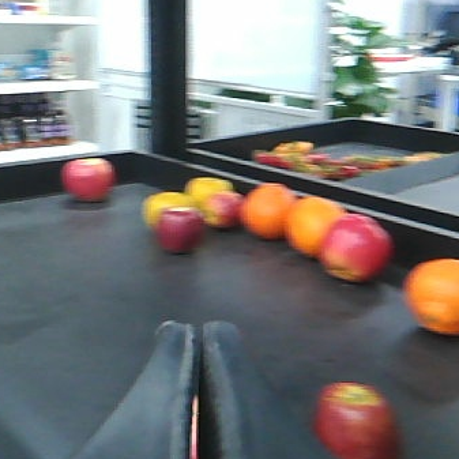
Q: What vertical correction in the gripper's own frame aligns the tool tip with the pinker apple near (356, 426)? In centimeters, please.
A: Go 26.7 cm down.
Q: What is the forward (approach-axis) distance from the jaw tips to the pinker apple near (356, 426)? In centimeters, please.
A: 31.0 cm forward.
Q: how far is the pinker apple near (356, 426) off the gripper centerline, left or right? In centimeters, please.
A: Looks like 12.3 cm to the right.
